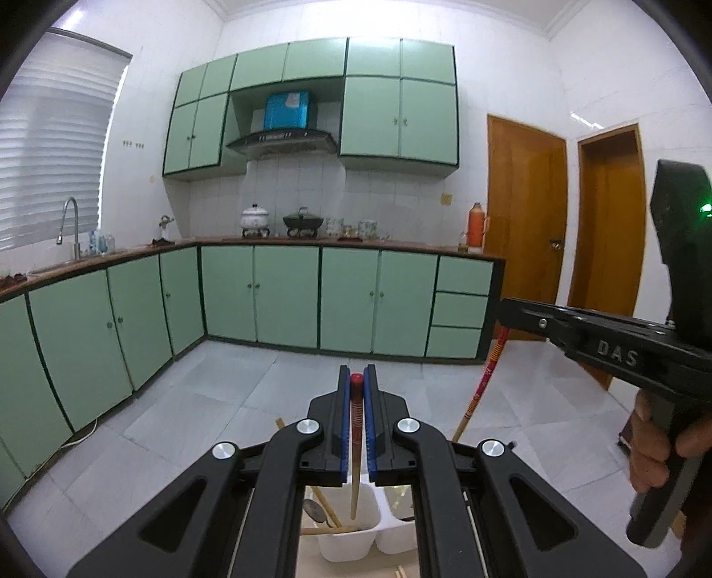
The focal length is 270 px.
1. What is the depth value of the metal spoon at x=313, y=508?
1. 0.10 metres
2. 0.22 metres
2
2. whether the point at x=319, y=491 is farther from the viewer than the point at x=394, y=142
1. No
2. Yes
1
3. For this image, is the point at x=428, y=182 less than 4 metres away from the camera?
1. Yes
2. No
1
4. Tell me how far it is between the point at x=545, y=378 and the point at x=339, y=148.
1. 4.44 metres
2. 2.13 metres
3. 3.07 metres
2
5. What depth does the camera see the point at x=545, y=378 at?
1. 2.75 metres
2. 1.57 metres
2
6. What is the depth value of the point at x=462, y=403?
1. 1.37 metres
2. 4.09 metres
3. 2.36 metres
1
7. Is the point at x=414, y=145 at less than 0.9 metres from the camera?
1. Yes
2. No
2
